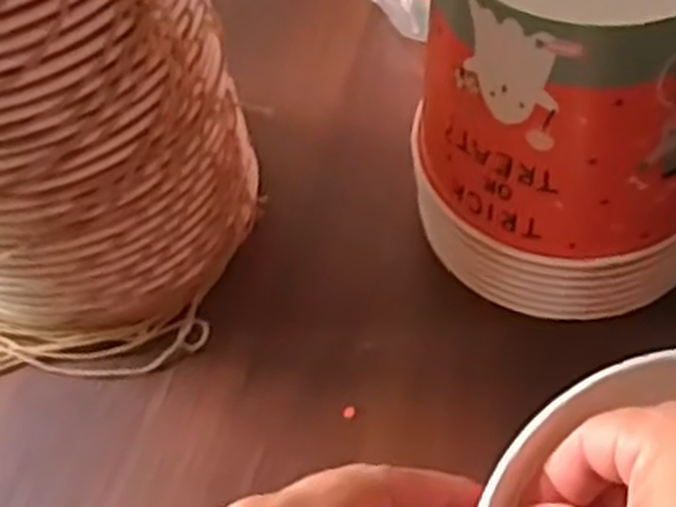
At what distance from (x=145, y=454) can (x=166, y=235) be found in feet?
0.334

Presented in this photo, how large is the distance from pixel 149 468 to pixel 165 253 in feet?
0.331

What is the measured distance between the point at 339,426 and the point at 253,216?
0.442 ft

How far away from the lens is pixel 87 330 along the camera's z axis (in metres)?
0.491

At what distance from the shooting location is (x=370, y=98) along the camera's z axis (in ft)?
1.876

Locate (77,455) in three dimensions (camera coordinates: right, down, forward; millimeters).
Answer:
(-114, 91, 460)

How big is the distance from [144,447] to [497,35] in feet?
0.834

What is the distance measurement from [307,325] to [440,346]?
0.228 ft

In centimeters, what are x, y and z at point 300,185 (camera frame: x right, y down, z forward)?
(-1.8, -4.0, 53.8)

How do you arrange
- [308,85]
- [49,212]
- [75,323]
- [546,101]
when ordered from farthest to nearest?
[308,85] > [75,323] > [49,212] > [546,101]

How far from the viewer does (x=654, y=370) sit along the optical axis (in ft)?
0.973

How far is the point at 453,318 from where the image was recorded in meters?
0.477

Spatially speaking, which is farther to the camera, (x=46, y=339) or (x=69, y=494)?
(x=46, y=339)

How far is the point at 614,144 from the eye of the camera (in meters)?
0.364

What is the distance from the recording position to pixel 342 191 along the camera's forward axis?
532mm

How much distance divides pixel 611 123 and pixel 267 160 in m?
0.242

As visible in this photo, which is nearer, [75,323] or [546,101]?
[546,101]

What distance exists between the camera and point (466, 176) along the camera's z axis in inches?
16.48

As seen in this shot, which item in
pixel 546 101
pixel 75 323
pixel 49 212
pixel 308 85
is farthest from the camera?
pixel 308 85

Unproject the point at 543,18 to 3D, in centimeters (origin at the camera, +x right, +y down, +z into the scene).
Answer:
(7.7, -8.9, 33.0)

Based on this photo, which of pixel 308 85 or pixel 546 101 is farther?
pixel 308 85

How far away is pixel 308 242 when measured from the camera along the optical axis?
514mm

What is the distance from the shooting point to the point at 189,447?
0.454 m
